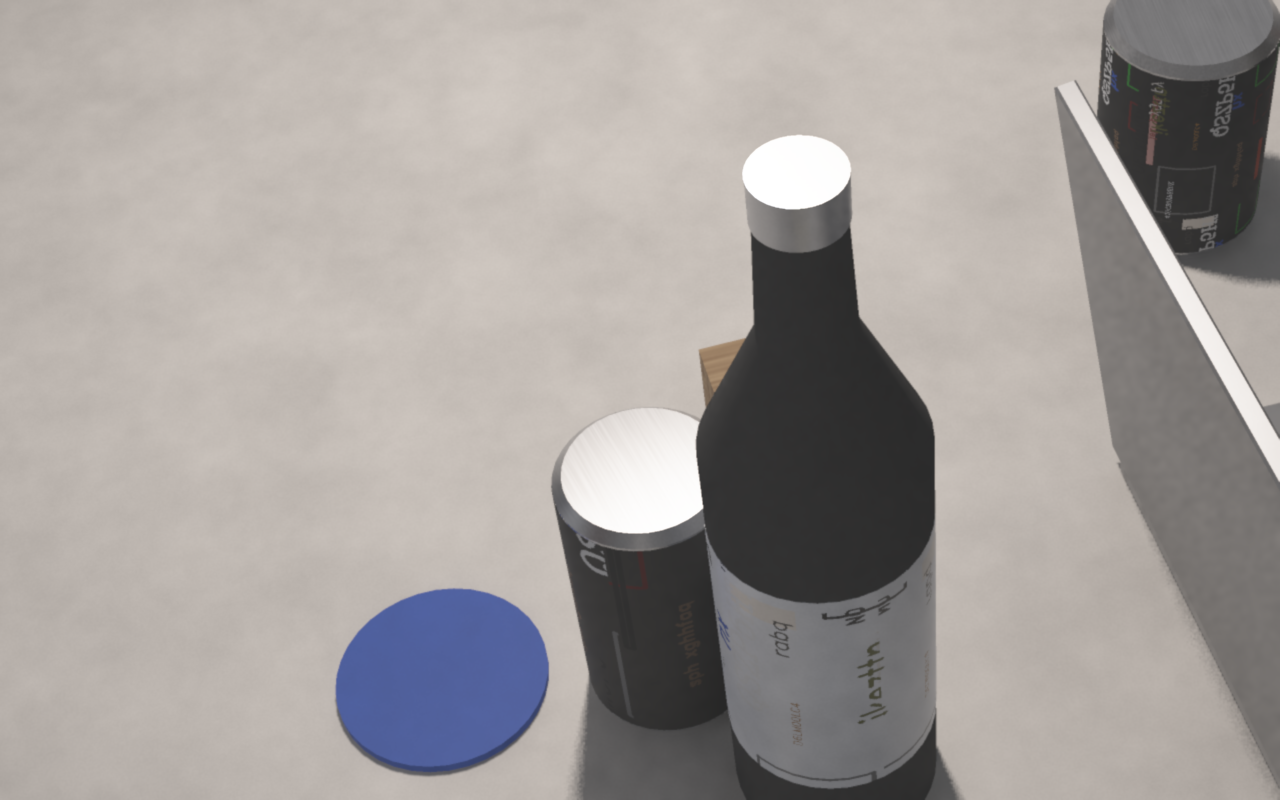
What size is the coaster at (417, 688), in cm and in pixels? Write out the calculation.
Physical span: about 8.5 cm
Opposite edges: (342, 717), (543, 642)
Span in the image = sqrt((543 - 342)^2 + (717 - 642)^2) = 215 px
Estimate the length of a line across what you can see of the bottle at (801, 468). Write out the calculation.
Physical span: about 7.4 cm
Opposite edges: (698, 470), (934, 466)
Span in the image = sqrt((934 - 698)^2 + (470 - 466)^2) = 236 px
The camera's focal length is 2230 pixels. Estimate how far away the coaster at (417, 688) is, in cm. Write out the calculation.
Distance from the camera = focal length * physical span / span in the image = 2230 * 8.5 / 215 = 88.2 cm
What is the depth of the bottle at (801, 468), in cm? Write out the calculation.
Distance from the camera = focal length * physical span / span in the image = 2230 * 7.4 / 236 = 69.9 cm
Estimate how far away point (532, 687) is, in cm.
87.7
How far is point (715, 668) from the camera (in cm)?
83.5
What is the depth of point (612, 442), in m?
0.801
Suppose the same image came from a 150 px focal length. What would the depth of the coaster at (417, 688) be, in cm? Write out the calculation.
Distance from the camera = focal length * physical span / span in the image = 150 * 8.5 / 215 = 5.9 cm
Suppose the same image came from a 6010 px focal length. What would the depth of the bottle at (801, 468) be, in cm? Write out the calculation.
Distance from the camera = focal length * physical span / span in the image = 6010 * 7.4 / 236 = 188.4 cm
